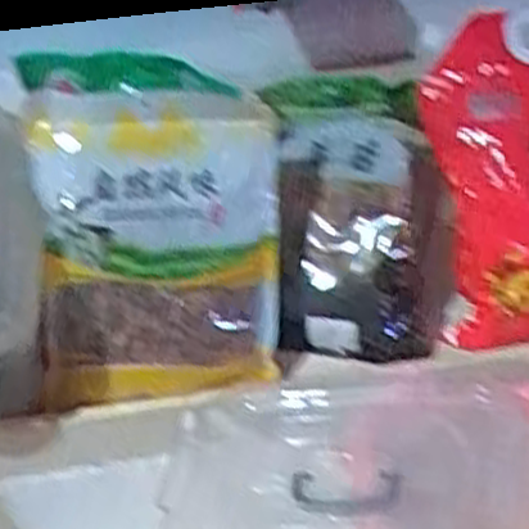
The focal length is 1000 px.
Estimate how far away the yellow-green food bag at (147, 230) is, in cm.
104.5
